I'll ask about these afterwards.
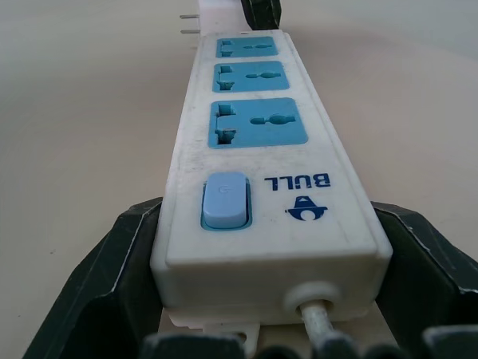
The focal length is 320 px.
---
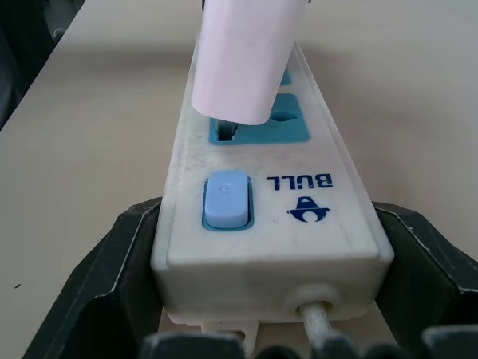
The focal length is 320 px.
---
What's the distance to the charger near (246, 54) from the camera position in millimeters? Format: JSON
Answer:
{"result_mm": 79}
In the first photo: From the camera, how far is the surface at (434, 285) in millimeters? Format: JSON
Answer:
{"result_mm": 61}
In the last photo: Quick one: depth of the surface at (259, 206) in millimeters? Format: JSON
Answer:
{"result_mm": 80}
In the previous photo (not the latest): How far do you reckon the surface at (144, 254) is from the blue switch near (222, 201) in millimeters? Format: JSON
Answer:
{"result_mm": 22}
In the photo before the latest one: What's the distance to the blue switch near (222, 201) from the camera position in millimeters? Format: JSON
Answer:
{"result_mm": 77}
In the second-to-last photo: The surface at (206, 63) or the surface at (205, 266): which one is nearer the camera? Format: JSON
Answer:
{"result": "surface at (205, 266)"}
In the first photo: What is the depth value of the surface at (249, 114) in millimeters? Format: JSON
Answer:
{"result_mm": 115}
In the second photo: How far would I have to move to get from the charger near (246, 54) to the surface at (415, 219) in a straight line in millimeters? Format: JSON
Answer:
{"result_mm": 57}
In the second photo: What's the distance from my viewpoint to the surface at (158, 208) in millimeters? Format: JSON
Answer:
{"result_mm": 83}
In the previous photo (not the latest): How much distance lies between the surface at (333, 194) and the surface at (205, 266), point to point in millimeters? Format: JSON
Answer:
{"result_mm": 37}
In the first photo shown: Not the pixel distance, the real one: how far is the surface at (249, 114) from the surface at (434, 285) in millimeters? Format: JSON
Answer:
{"result_mm": 78}
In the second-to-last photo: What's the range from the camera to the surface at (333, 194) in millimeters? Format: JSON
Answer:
{"result_mm": 80}
